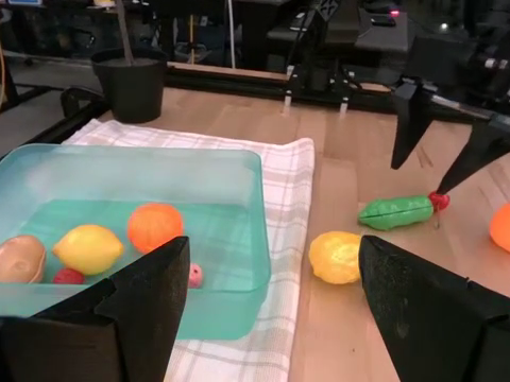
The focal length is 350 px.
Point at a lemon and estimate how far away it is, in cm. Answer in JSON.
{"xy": [89, 247], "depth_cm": 28.3}
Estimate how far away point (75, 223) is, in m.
0.359
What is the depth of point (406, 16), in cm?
114.5
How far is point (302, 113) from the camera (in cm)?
63.3
